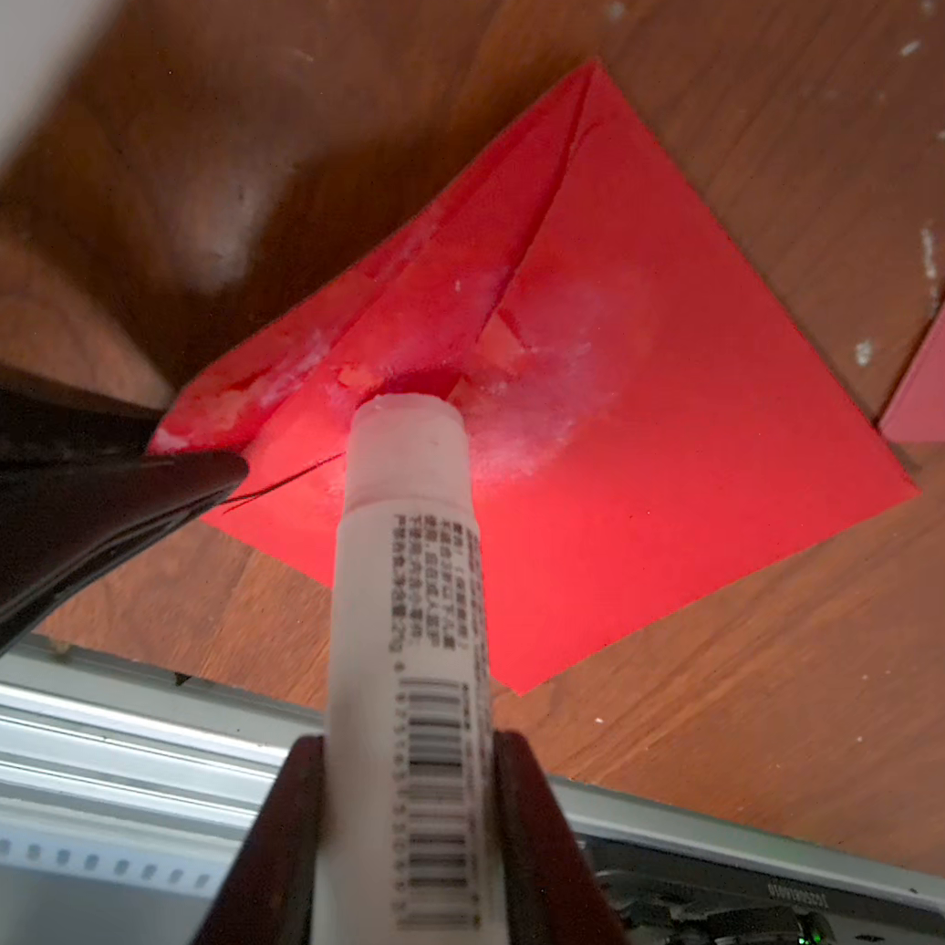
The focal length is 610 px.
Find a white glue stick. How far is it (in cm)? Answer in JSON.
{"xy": [407, 883], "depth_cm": 6.8}
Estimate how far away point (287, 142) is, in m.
0.092
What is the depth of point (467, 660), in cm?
8.3
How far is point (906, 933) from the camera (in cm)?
27.3
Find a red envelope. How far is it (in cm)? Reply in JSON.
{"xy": [675, 450], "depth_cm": 12.6}
